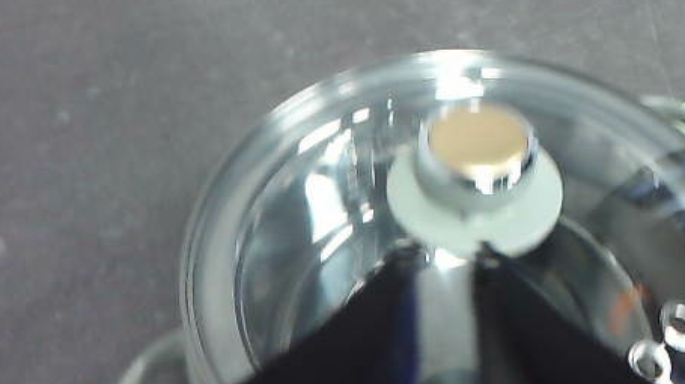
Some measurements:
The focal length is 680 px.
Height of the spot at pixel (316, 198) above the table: 0.102 m
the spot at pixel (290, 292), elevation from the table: 0.097 m
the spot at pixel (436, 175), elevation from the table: 0.183 m
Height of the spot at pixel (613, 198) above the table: 0.112 m
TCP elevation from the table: 0.266 m
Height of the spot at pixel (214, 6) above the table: 0.000 m
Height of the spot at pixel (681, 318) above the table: 0.139 m
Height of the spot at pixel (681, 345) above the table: 0.135 m
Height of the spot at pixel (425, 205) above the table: 0.166 m
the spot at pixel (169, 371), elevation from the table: 0.108 m
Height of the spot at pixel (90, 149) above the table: 0.000 m
